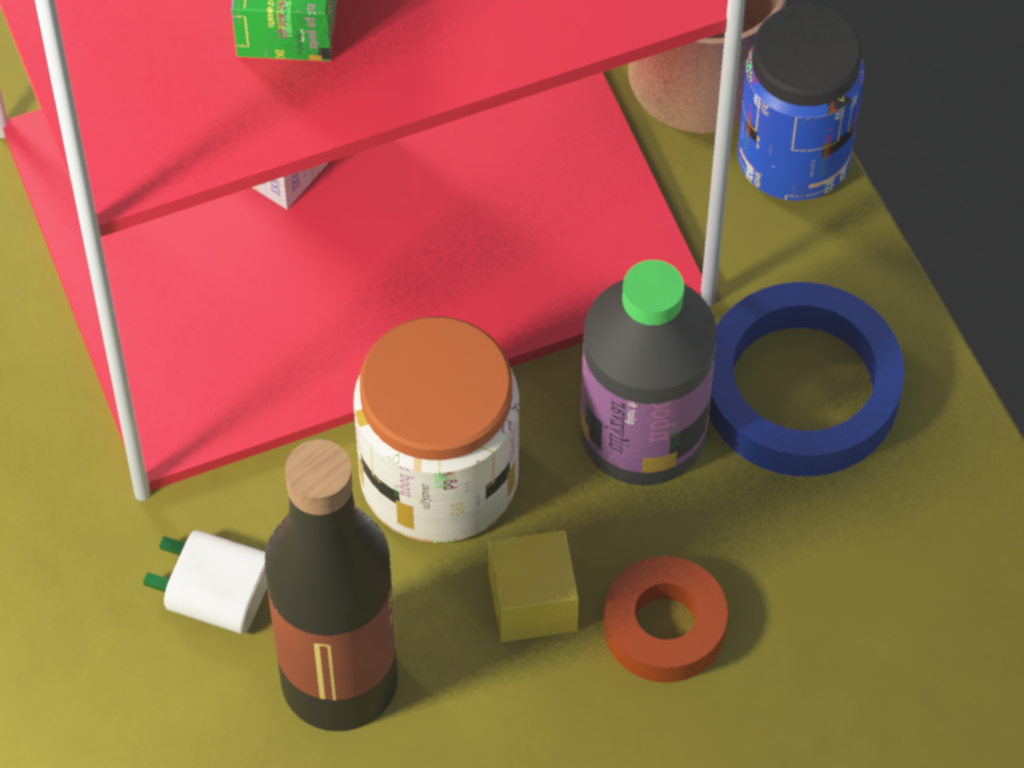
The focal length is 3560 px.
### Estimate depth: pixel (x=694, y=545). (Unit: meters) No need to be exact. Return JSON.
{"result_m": 1.9}

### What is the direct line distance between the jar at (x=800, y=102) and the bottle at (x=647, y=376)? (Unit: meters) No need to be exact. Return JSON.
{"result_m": 0.2}

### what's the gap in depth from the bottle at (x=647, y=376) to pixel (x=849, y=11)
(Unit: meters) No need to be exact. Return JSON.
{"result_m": 1.4}

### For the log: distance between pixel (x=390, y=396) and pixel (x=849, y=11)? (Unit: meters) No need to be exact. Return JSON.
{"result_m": 1.4}

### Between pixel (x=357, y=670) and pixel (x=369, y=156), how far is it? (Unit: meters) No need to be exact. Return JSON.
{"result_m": 0.3}

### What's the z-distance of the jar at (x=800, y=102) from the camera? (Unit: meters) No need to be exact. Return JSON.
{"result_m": 1.9}

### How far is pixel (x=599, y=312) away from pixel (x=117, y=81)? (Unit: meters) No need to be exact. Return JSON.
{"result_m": 0.3}

